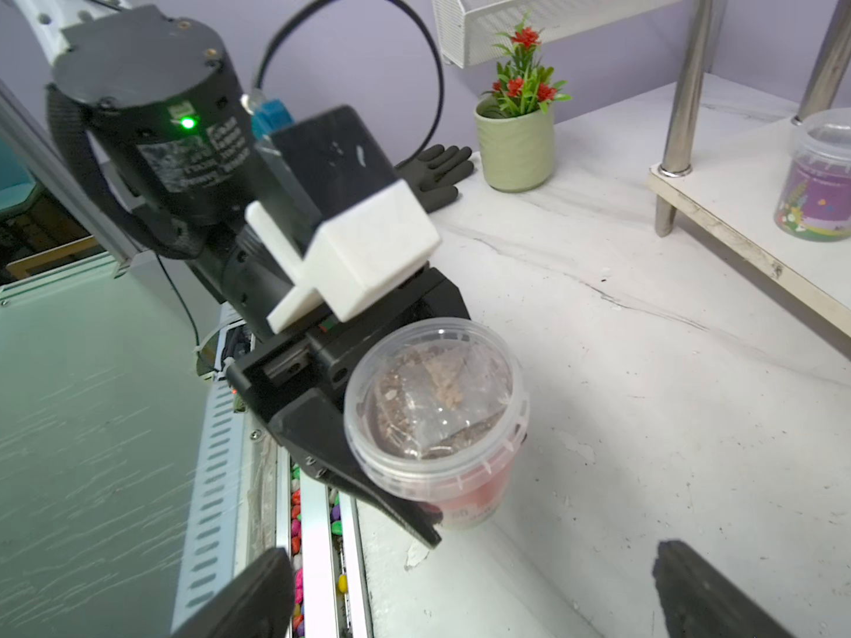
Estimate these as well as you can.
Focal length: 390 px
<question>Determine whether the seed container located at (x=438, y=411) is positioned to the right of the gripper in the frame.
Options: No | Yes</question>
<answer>No</answer>
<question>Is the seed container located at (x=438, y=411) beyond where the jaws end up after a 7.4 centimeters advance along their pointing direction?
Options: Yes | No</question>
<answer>No</answer>
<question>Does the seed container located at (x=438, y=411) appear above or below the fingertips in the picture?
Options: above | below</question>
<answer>above</answer>
